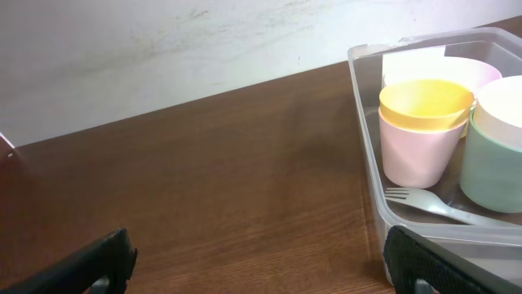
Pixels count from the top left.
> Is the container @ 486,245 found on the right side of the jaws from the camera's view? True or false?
True.
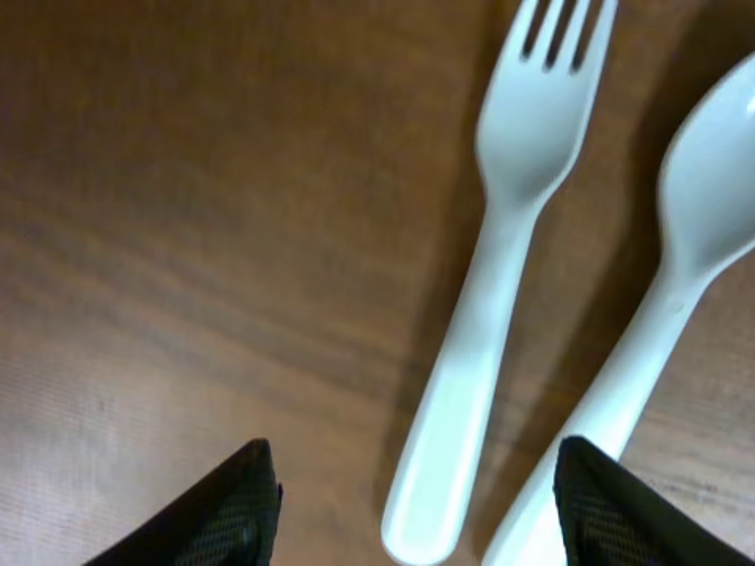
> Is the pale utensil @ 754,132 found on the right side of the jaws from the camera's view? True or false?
True.
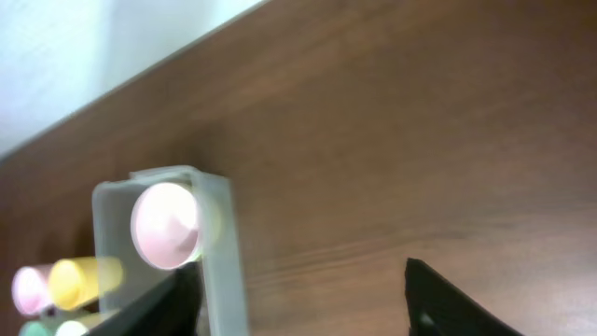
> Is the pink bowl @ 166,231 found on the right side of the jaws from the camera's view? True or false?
False.
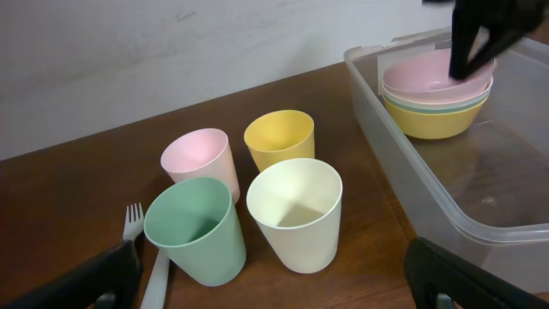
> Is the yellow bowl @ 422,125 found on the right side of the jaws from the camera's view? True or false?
True.
